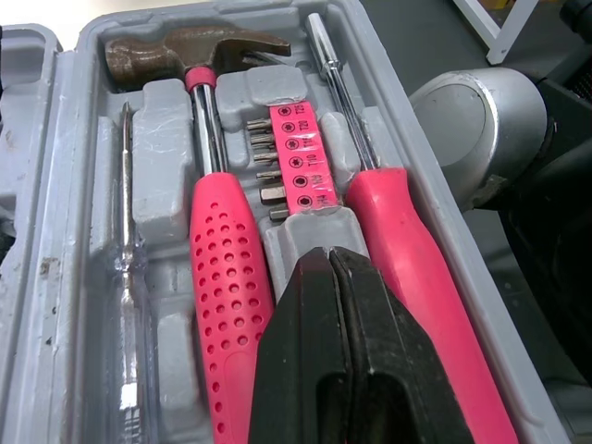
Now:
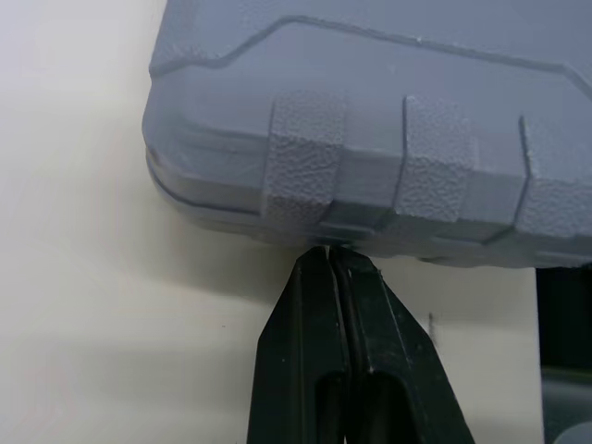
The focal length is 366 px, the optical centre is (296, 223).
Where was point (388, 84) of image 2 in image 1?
out of view
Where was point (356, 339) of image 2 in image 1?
on the gripper
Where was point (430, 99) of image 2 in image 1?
out of view
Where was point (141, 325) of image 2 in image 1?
out of view
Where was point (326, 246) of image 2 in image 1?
on the gripper
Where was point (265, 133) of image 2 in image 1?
out of view
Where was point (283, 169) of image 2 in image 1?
out of view
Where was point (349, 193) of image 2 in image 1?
out of view
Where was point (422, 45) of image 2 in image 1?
out of view
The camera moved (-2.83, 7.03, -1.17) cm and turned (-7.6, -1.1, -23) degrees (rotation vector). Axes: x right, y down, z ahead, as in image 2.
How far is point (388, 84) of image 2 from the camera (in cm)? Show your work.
In image 1: out of view, so can't triangulate
Depth ≈ 6.3 cm
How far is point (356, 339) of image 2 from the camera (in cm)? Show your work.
In image 1: it moves with the camera, so can't triangulate
Depth ≈ 6.1 cm
